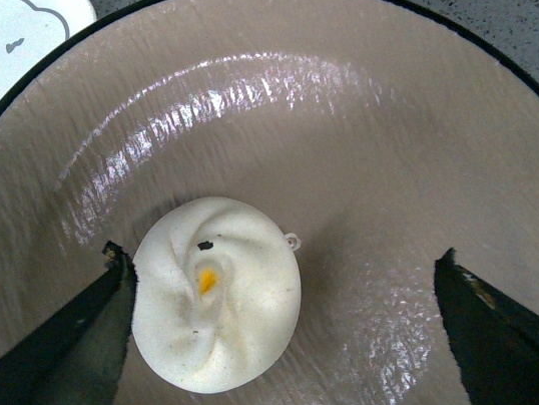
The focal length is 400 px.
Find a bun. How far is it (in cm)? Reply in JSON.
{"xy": [217, 309], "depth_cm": 11.8}
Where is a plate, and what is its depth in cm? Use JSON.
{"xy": [326, 121], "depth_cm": 16.1}
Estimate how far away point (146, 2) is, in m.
0.144
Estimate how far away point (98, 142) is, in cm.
15.2
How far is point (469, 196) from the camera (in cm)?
14.4
